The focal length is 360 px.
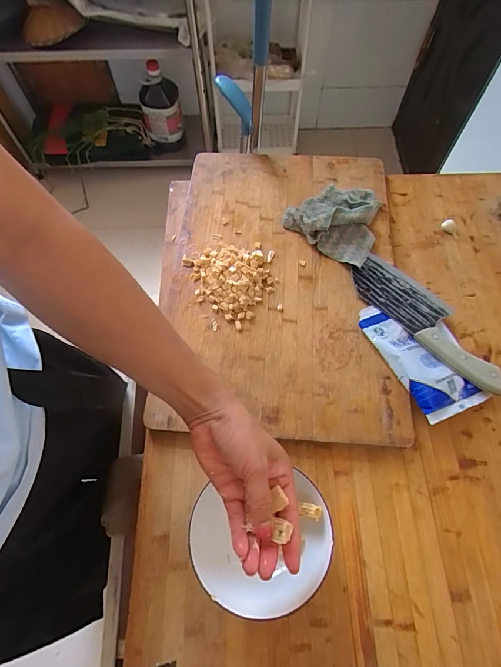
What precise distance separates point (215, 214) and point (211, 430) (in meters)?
0.400

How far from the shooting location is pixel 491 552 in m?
0.407

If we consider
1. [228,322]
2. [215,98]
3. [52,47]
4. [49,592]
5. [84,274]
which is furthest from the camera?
[215,98]

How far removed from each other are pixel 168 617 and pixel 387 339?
0.416 m

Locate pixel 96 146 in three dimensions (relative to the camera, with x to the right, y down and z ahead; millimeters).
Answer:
(-626, -759, 1465)

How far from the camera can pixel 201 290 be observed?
532 millimetres

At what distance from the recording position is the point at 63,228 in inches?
10.29

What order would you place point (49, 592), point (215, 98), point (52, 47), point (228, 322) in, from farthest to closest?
point (215, 98), point (52, 47), point (228, 322), point (49, 592)

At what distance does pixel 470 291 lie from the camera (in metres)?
0.553

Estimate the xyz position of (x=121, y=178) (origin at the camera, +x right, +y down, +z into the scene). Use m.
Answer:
(-0.575, -0.690, 1.610)

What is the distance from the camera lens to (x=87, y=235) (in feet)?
0.901

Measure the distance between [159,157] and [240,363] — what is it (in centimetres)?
134.0

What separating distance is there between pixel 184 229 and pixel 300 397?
32.7 centimetres

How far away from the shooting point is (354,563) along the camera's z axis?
15.94 inches

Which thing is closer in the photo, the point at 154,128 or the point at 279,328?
the point at 279,328

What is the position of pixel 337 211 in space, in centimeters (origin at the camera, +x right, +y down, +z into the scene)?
(13.2, -18.5, 54.9)

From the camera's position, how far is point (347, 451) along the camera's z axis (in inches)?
17.92

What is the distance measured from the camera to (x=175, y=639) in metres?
0.377

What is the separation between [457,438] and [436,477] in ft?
0.193

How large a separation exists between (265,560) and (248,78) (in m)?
1.379

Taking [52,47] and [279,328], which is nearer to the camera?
[279,328]

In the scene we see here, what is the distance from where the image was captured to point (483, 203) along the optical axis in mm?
623

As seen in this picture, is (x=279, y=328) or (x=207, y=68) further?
(x=207, y=68)
